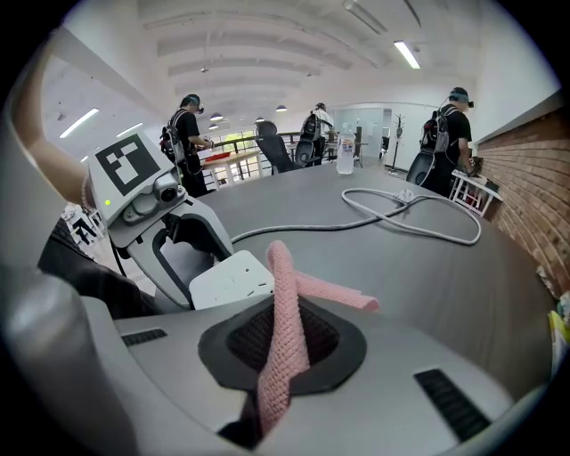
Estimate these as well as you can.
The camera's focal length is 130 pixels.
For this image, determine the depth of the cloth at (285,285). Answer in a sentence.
Measured from the camera, the cloth at (285,285) is 9.2 centimetres away.

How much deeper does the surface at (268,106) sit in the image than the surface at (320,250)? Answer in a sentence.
Measured from the camera, the surface at (268,106) sits behind the surface at (320,250) by 360.2 centimetres.

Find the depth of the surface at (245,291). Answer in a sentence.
The surface at (245,291) lies at roughly 12.0 centimetres from the camera.

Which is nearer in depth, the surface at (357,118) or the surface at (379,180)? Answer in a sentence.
Weighing the surface at (357,118) against the surface at (379,180) for camera distance, the nearer is the surface at (379,180).

